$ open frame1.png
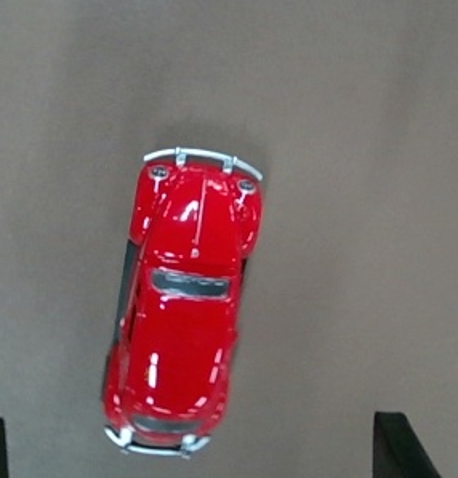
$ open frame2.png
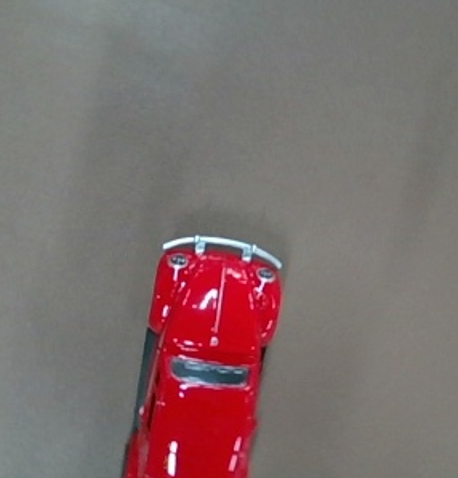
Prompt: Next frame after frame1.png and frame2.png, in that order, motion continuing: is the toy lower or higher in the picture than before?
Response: lower

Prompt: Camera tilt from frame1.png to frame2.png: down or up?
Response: up

